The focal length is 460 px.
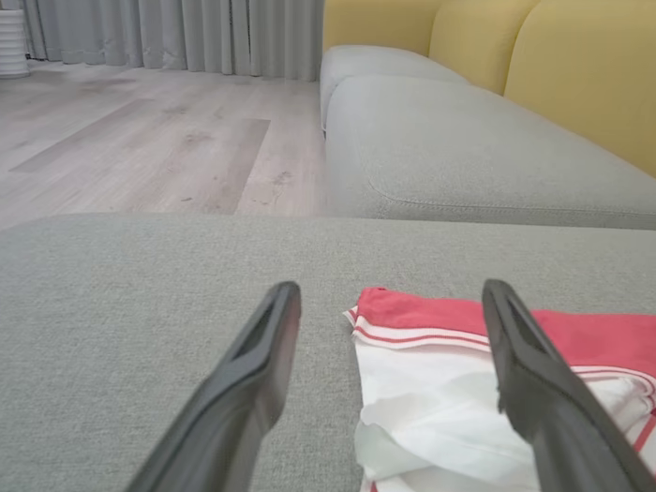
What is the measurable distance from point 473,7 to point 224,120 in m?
1.263

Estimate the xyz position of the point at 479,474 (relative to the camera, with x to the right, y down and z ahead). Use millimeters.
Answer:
(58, 89, 167)

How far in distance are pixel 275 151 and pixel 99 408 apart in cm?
173.3

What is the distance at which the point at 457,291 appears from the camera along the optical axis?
31.3 cm

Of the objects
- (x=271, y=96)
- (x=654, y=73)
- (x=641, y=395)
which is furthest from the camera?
(x=271, y=96)

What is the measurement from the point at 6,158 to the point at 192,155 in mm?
590

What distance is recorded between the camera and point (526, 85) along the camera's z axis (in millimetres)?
1379

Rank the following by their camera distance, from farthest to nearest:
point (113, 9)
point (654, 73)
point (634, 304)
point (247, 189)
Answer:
1. point (113, 9)
2. point (247, 189)
3. point (654, 73)
4. point (634, 304)

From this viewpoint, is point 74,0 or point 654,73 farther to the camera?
point 74,0

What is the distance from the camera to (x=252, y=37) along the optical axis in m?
3.470

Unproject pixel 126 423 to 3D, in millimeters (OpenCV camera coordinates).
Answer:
(-93, 82, 220)

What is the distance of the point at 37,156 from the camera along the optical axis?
1694 mm

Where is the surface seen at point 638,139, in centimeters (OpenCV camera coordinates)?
(62.5, -21.9, 84.5)

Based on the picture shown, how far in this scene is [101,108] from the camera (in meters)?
2.375

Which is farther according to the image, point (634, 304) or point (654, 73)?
point (654, 73)

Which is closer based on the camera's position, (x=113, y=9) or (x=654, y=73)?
(x=654, y=73)

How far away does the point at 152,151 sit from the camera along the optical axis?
1816 mm

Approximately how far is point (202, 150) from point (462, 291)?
1693 mm

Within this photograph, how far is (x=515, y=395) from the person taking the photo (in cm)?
7.7

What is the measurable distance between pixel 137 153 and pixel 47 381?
1.685m

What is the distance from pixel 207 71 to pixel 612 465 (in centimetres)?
387.2

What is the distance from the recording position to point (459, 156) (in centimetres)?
70.0

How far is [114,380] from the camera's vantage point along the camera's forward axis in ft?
0.800
